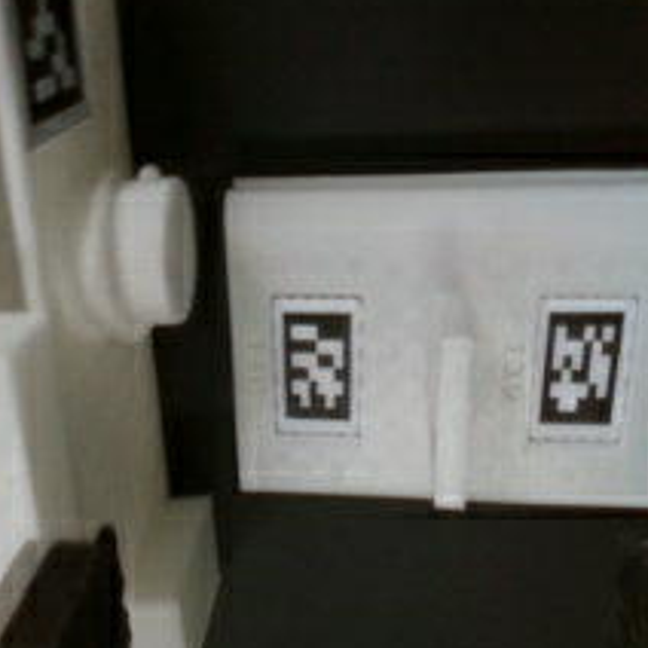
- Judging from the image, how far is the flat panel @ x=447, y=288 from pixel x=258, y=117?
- 60 millimeters
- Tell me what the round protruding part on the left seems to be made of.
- It seems to be made of white plastic.
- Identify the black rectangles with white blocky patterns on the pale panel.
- They look like printed fiducial markers, the kind a camera reads.
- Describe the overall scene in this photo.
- A pale panel with black-and-white square-patterned markers and a raised vertical bar sits against a dark background. On the left is another off-white surface with a round protruding knob and part of another marker. Dark shapes, probably gripper fingers, show at the lower edges.
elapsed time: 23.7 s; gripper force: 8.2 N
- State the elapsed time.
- 23.7 s
